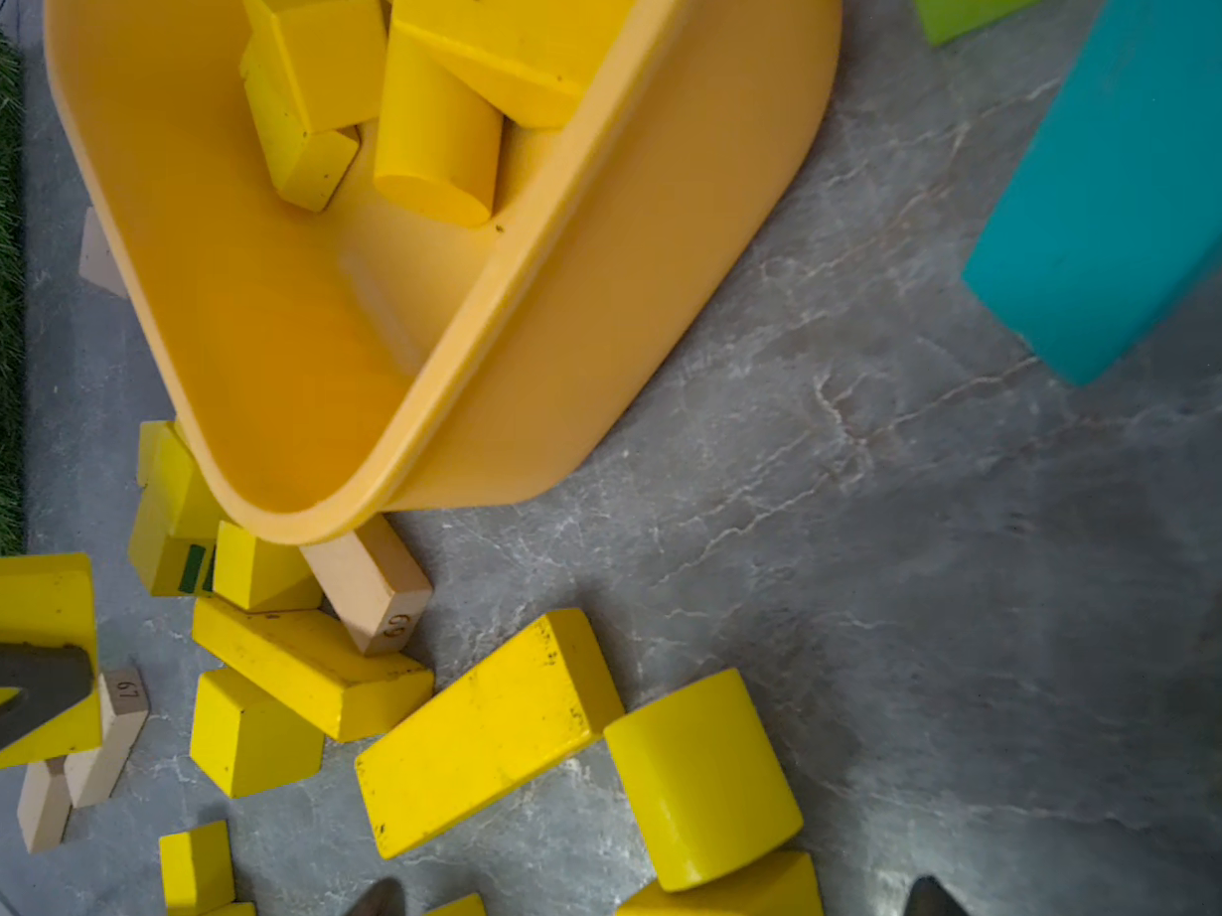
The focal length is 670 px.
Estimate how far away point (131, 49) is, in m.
0.199
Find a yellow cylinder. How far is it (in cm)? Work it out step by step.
Position in the image: (699, 779)
Edges: (634, 811), (774, 751)
Size in the image = √((774 − 634)² + (811 − 751)²) = 152 px
Real size ≈ 2.9 cm
Depth = focal length × real size ÷ size in the image = 670 × 2.9 ÷ 152 = 12.8 cm
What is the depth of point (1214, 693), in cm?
10.2
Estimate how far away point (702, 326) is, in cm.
15.2
